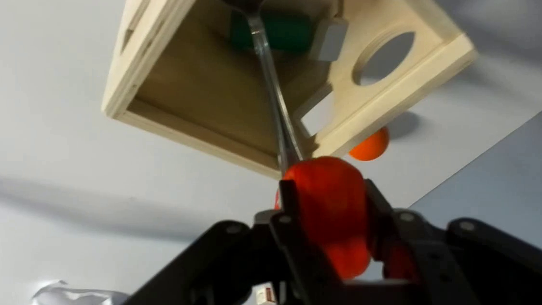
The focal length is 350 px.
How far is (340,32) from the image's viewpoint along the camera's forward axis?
0.887 ft

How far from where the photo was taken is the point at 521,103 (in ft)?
1.432

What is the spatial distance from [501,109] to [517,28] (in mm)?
120

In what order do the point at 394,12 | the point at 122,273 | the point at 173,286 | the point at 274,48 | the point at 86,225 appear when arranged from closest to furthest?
the point at 173,286
the point at 394,12
the point at 274,48
the point at 86,225
the point at 122,273

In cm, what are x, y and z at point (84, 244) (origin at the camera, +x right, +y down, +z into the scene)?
(-31.6, 15.6, 59.0)

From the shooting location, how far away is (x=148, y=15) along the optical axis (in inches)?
6.27

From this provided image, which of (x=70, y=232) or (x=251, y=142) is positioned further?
(x=70, y=232)

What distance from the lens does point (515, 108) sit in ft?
1.455

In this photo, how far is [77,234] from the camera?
56.3 centimetres

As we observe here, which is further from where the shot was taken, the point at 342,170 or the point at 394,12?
the point at 394,12

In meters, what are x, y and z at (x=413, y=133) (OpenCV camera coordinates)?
(0.183, -0.024, 0.458)

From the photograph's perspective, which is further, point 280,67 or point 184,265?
point 280,67

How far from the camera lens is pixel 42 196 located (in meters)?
0.476

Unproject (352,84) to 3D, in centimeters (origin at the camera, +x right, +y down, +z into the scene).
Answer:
(5.5, -4.6, 24.0)

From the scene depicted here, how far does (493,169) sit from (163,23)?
1.645ft

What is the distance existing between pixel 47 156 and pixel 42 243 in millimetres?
243

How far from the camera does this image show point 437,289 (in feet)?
0.274

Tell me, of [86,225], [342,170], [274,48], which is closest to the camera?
[342,170]

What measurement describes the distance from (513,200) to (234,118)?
42.6 centimetres

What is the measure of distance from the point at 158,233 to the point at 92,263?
0.171m

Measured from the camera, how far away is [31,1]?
277mm

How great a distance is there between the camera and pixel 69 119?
375 millimetres

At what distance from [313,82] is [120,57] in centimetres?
14.6
